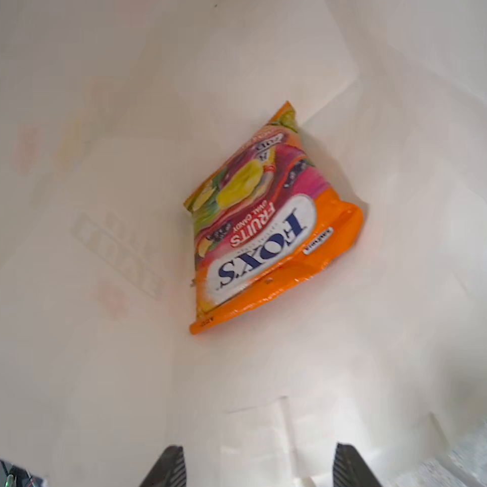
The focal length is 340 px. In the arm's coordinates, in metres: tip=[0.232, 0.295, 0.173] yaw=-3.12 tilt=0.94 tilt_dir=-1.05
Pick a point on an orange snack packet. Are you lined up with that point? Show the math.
Orange snack packet: at (262, 218)
Spot straight below the gripper: (385, 422)
Offset right in the picture ≈ -0.055 m
Offset up in the picture ≈ 0.126 m
Picture right, in the arm's axes = (cos(yaw), sin(yaw)) = (cos(-3.12), sin(-3.12)) = (-1.000, -0.022)
Picture up, in the arm's axes = (-sin(yaw), cos(yaw)) = (0.022, -1.000)
Move = offset right × picture right + offset up × picture up = -0.055 × (-1.000, -0.022) + 0.126 × (0.022, -1.000) = (0.058, -0.125) m
Goal = tip + move = (0.232, 0.295) + (0.058, -0.125) = (0.290, 0.170) m
Length of the move = √(0.058² + (-0.125)²) = 0.138 m
Lined up (within 0.02 m)? 0.138 ≥ 0.02, so no
